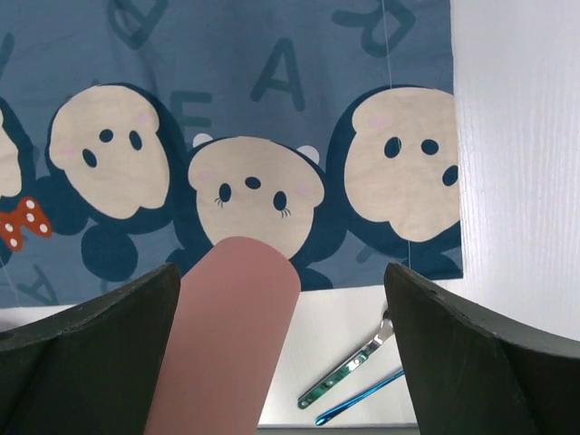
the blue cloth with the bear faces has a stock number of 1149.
Operator: Let me check the distance from pixel (184, 323) to the spot at pixel (349, 367). I need it in inches. Return JSON.
Robot: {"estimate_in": 11.5}
Operator: So which is further, pixel (56, 180) or pixel (24, 335)? Return JSON.
Robot: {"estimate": "pixel (56, 180)"}
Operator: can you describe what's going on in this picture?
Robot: a view from a gripper shows two dark fingers and a long pinkish object with a rounded end between them. behind it is a dark blue cloth printed with cream cartoon bear faces and letters, lying on a white surface. a couple of thin tools, one greenish with a metallic end and one bright blue, lie near the bottom.
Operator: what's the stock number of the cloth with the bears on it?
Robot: its stock number is 1149.
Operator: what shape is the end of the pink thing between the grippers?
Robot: rounded
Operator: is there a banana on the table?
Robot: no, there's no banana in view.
